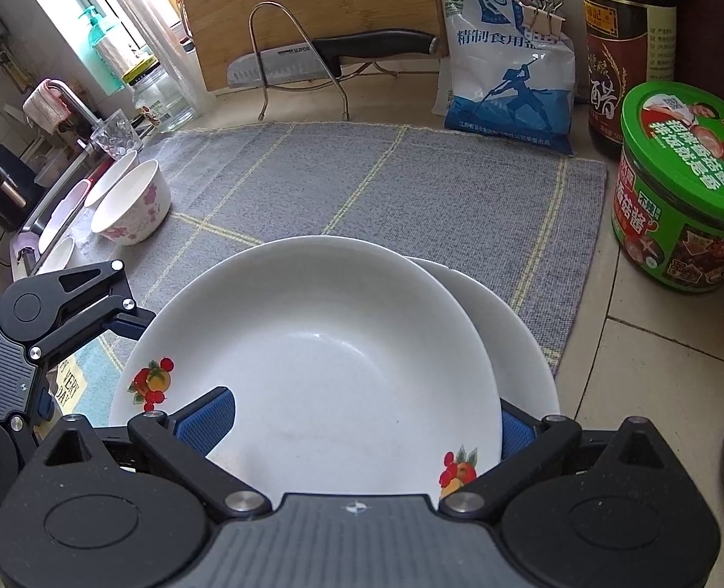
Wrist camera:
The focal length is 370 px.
Input: is point column 259, row 299 nearer to camera compared to point column 430, row 162
Return a boolean.
Output: true
Input: Estimate the distance from the camera to point column 545, row 398.
Output: Around 11.7 centimetres.
Input: Give a pixel on a tiled counter, and its distance along the optical axis in centimetres.
Output: column 634, row 407, 14.1 centimetres
Input: Do you have the white plate in sight? Return a boolean.
Output: true
Input: Give the pixel coordinates of a grey mat.
Output: column 394, row 183
